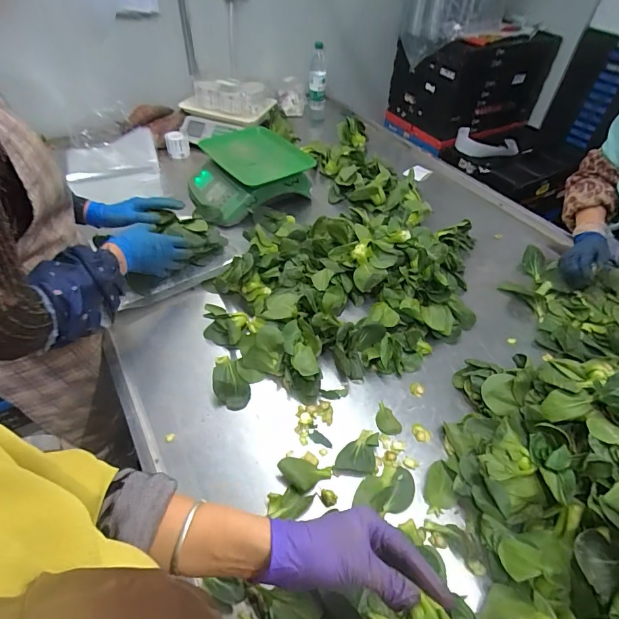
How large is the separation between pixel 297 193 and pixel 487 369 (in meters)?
0.682

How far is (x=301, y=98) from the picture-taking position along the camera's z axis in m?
1.517

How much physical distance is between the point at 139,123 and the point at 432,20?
123.0cm

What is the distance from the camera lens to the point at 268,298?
2.580 ft

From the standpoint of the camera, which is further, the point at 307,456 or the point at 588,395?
the point at 307,456

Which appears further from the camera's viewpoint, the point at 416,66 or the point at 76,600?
the point at 416,66

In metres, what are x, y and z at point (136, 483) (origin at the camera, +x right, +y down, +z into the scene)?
(-0.159, 0.160, 0.364)

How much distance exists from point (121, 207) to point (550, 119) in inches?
79.27

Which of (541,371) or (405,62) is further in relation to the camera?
(405,62)

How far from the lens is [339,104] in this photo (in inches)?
59.77

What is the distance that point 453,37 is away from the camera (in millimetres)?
1611

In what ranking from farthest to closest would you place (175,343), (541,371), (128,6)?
(128,6)
(175,343)
(541,371)

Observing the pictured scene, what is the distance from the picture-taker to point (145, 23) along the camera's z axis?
1.142 metres

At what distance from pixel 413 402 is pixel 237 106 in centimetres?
102.5

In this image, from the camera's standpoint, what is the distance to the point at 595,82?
5.625ft

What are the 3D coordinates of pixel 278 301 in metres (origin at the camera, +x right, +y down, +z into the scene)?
(-0.061, -0.016, 0.773)

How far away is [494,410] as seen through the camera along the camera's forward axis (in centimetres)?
63.7

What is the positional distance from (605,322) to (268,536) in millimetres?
760

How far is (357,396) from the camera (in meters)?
0.689

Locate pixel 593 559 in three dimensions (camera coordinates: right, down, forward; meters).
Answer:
(0.302, 0.266, 0.421)

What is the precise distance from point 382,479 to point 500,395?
0.768 feet

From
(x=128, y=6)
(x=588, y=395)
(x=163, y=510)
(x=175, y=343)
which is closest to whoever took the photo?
(x=163, y=510)

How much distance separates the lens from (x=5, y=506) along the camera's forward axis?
0.184 metres
